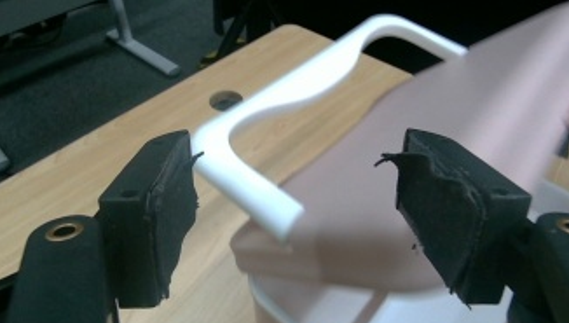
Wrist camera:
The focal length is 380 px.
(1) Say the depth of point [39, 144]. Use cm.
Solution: 140.6
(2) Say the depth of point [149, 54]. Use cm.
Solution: 178.8
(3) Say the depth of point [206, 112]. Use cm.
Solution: 54.0
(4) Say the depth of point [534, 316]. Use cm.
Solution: 7.0
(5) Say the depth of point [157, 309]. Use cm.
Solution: 34.1
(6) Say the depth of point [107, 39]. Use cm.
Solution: 189.8
